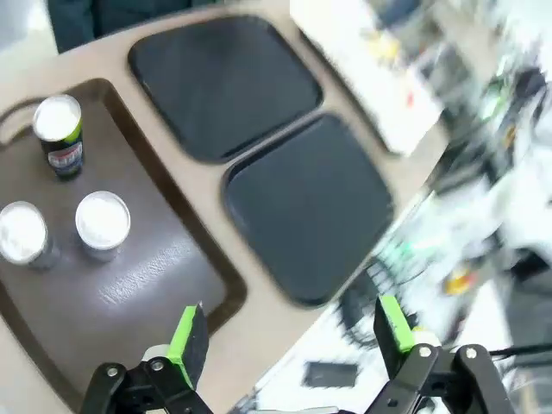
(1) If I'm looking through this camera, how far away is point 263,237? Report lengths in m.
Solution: 0.467 m or so.
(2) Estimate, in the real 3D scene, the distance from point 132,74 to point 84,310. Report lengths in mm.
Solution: It's about 351 mm.
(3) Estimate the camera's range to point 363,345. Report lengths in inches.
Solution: About 27.5 in.
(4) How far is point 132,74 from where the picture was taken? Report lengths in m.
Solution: Approximately 0.423 m.
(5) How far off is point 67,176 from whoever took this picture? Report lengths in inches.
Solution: That's 12.8 in.
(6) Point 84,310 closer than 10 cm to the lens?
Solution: No.
